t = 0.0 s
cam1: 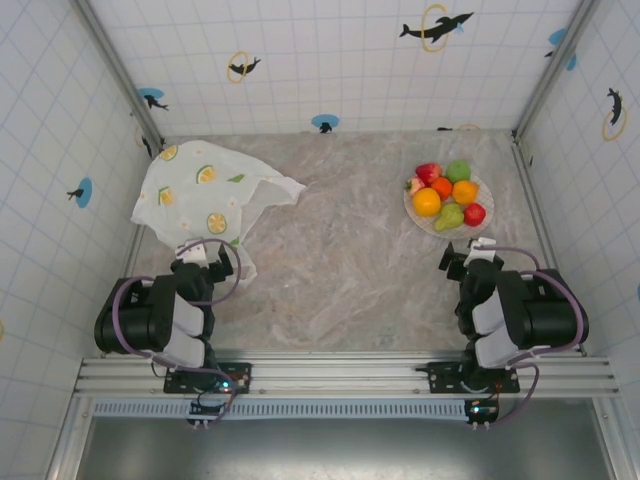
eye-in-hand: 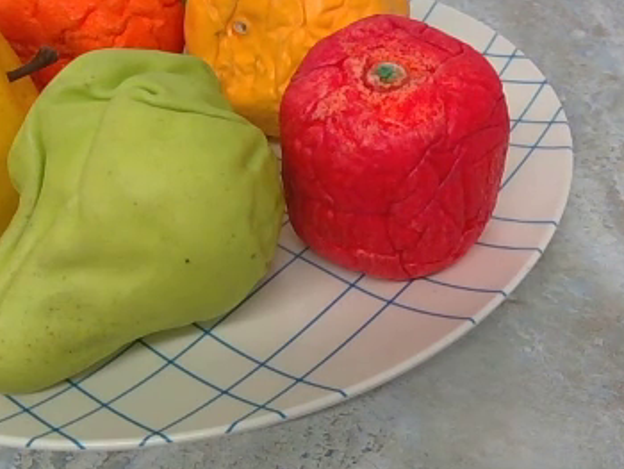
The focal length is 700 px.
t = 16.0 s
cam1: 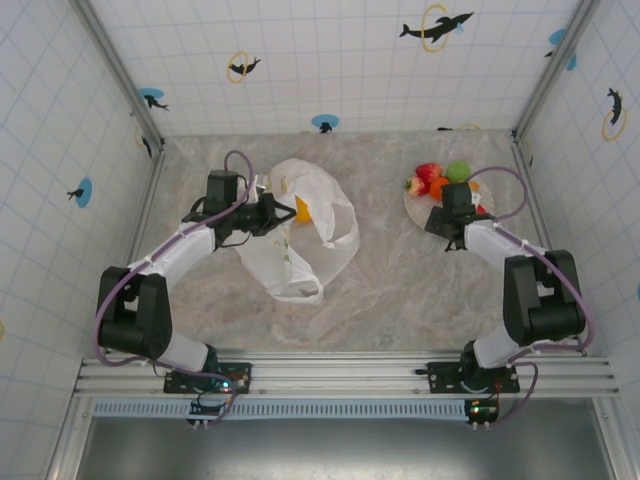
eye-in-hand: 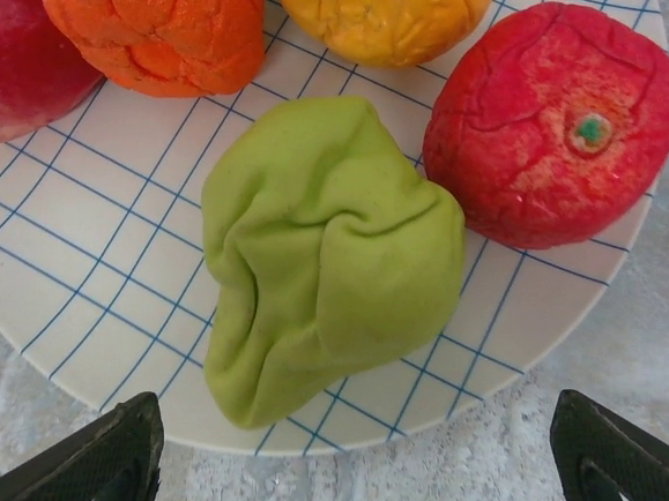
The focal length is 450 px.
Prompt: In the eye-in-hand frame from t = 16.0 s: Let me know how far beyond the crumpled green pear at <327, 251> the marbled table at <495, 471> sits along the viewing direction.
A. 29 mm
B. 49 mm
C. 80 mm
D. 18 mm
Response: B

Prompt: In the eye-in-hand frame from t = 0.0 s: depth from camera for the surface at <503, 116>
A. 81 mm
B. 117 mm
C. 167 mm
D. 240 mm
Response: C

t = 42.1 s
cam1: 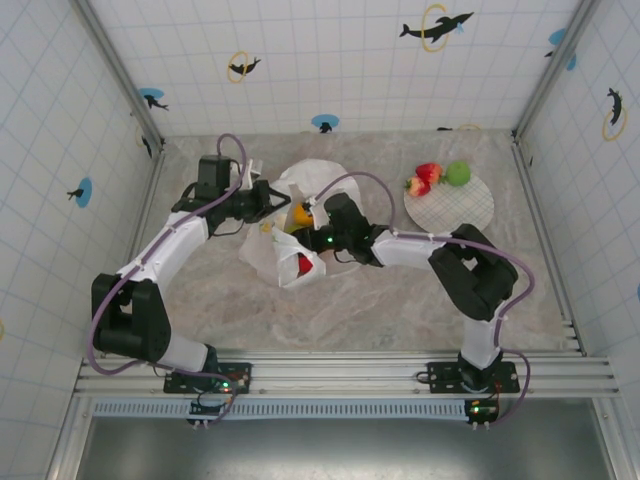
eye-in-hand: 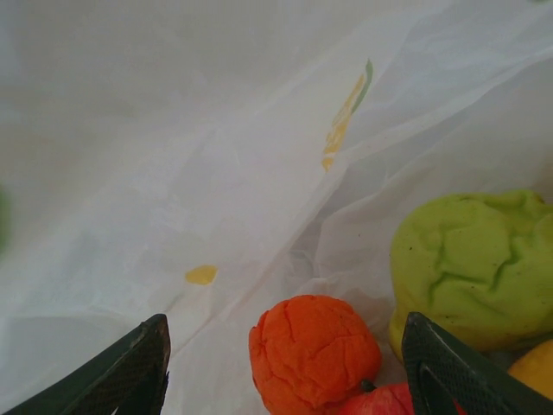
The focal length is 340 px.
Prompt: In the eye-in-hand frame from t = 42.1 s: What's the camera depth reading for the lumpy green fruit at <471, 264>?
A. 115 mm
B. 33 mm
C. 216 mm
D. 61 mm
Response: A

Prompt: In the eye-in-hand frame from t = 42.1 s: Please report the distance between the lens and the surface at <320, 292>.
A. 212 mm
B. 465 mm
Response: A

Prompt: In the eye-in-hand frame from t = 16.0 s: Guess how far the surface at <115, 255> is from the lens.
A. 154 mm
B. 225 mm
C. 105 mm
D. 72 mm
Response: A

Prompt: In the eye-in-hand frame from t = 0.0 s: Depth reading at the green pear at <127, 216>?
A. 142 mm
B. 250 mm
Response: A

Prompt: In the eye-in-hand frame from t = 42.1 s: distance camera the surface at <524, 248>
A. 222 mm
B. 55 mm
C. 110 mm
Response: C

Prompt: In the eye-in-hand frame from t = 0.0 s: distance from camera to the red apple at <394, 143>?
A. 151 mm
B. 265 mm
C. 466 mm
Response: A

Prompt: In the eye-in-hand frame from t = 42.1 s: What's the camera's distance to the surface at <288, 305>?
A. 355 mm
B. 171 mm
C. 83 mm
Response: B

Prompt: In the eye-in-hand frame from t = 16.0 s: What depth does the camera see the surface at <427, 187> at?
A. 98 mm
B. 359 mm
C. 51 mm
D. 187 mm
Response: A

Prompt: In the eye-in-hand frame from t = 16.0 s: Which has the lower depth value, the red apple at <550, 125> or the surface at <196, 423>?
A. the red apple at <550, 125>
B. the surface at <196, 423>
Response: A

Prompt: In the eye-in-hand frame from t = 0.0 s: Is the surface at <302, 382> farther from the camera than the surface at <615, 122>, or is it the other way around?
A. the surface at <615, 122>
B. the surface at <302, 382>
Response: A

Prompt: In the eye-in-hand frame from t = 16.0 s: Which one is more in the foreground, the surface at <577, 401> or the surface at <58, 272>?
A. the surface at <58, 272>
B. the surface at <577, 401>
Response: B

